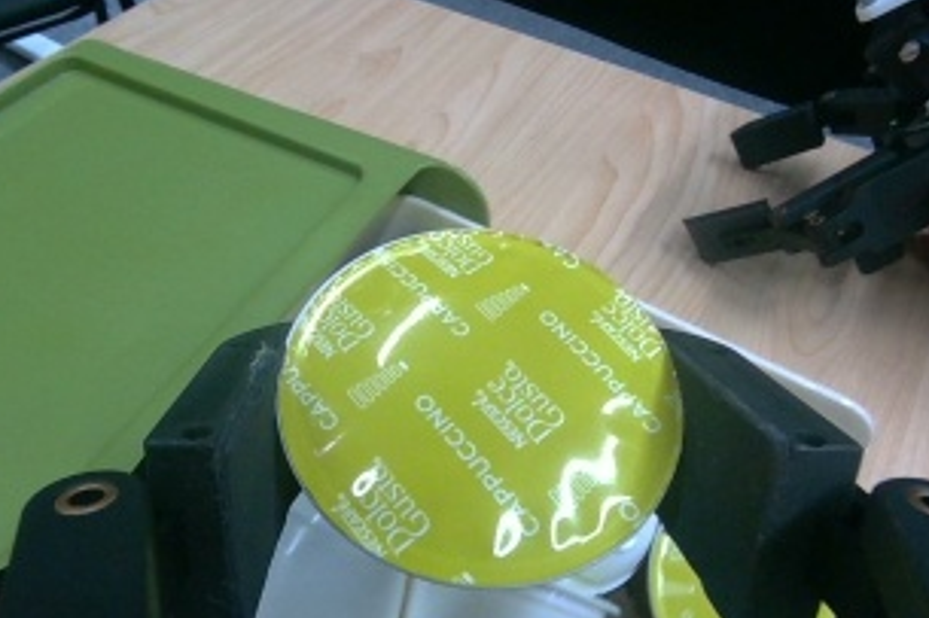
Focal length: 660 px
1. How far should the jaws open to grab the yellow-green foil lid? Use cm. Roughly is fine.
5 cm
